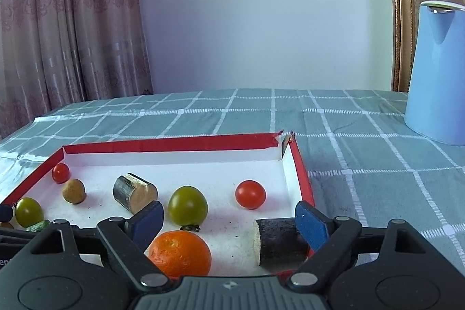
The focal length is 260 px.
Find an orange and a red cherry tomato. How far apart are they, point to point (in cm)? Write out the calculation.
Orange: pixel (178, 253), depth ≈ 15.7 cm
Red cherry tomato: pixel (250, 194), depth ≈ 23.4 cm
Difference across the image ≈ 5.9 cm
Depth difference = 23.4 − 15.7 = 7.7 cm
Distance = √(difference across the image² + depth difference²) = √(5.9² + 7.7²) = 9.7 cm
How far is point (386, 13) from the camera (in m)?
0.792
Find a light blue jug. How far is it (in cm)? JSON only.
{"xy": [446, 78], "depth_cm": 29.6}
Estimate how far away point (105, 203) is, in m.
0.256
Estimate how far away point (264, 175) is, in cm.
28.8
